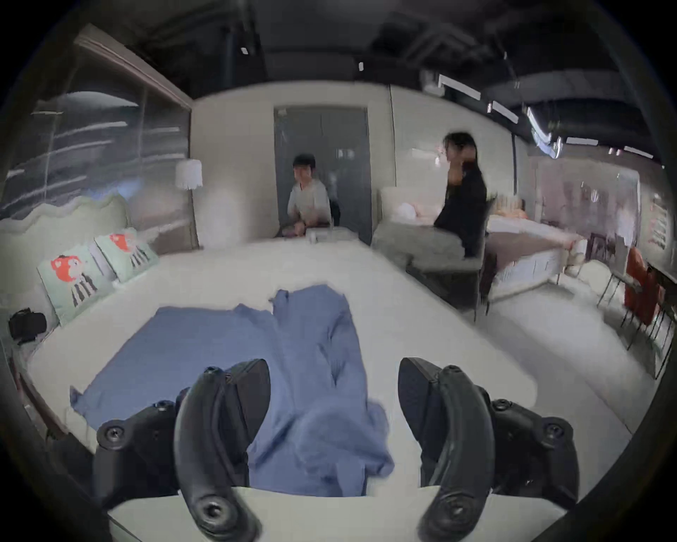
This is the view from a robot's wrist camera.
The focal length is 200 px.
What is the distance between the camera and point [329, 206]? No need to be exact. About 1.89 m.
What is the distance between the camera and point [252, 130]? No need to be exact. About 2.31 m.
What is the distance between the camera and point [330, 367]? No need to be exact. About 0.30 m.
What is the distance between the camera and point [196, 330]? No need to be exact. About 0.40 m.
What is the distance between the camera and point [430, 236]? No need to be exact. About 1.06 m.
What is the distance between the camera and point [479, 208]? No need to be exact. About 0.93 m.
